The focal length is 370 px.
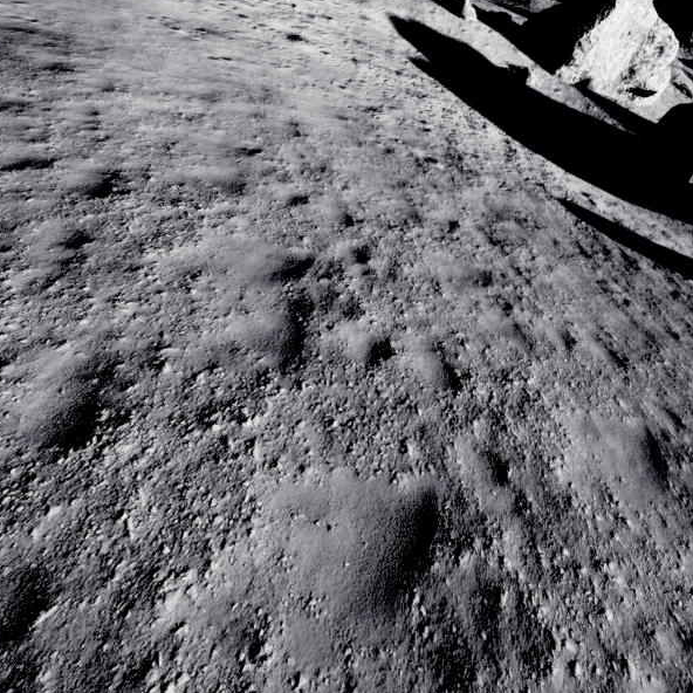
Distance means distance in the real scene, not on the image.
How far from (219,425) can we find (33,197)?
439 centimetres

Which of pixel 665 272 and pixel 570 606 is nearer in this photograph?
pixel 570 606

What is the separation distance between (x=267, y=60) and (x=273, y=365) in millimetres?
13636

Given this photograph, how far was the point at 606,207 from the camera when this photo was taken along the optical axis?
18.0m

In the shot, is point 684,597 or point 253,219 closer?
point 684,597

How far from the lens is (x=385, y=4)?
82.7ft

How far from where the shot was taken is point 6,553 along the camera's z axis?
255cm

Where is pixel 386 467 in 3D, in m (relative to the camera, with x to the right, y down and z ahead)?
(0.42, 1.24, 3.79)

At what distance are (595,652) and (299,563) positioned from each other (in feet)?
8.44

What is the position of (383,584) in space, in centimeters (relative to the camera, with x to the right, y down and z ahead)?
(30, 193, 300)

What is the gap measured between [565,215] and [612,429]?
11788mm

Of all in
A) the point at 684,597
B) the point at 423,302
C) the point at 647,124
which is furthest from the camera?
the point at 647,124

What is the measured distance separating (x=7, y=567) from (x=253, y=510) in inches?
62.0

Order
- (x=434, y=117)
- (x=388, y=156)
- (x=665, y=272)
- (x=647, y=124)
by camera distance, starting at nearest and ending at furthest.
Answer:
(x=388, y=156), (x=665, y=272), (x=434, y=117), (x=647, y=124)

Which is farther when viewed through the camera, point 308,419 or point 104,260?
point 104,260

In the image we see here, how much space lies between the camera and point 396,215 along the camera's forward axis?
336 inches

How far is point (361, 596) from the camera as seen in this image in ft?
9.52

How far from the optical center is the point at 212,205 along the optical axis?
6.40 meters

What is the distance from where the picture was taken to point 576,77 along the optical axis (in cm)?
3179

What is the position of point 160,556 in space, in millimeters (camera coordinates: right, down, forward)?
(-1342, 1527, 2744)

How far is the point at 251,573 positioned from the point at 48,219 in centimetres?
508

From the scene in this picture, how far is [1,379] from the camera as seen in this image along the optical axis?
339cm

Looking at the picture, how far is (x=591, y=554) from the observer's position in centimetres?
366
